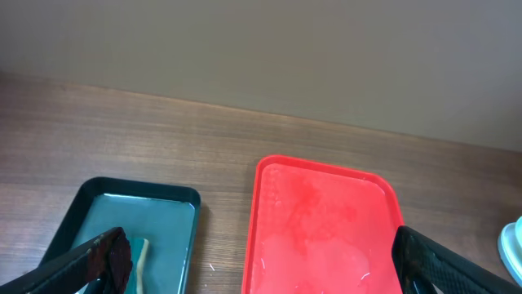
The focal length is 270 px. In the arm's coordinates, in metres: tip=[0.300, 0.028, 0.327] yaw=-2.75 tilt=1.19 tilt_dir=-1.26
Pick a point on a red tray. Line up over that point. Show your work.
Red tray: at (327, 220)
Going straight down, the gripper lands: below the picture
Gap right in the picture: about 0.190 m
Gap up in the picture: about 0.189 m
Picture right, in the arm's axes = (cos(yaw), sin(yaw)) = (cos(-2.75), sin(-2.75)) = (-0.924, -0.382)
Picture up, in the arm's axes = (-sin(yaw), cos(yaw)) = (0.382, -0.924)
Move = gap right * picture right + gap up * picture up = 0.190 * (-0.924, -0.382) + 0.189 * (0.382, -0.924) = (-0.103, -0.247) m
Target = tip + move = (0.300, 0.028) + (-0.103, -0.247) = (0.197, -0.219) m
Length of the move = sqrt((-0.103)^2 + (-0.247)^2) = 0.268 m
Lined up before the move (within 0.02 m)? 0.268 >= 0.02, so no
